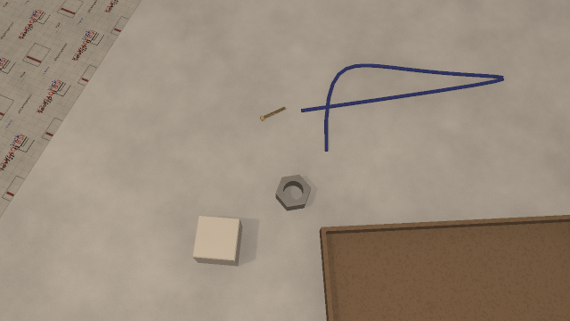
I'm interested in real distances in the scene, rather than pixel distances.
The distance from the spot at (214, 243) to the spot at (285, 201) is 6.8 centimetres.
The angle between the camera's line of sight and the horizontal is 70°.
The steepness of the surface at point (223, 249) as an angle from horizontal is 0°.
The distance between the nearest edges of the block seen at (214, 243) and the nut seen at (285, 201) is 3.7 centimetres.
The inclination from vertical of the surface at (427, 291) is 90°.
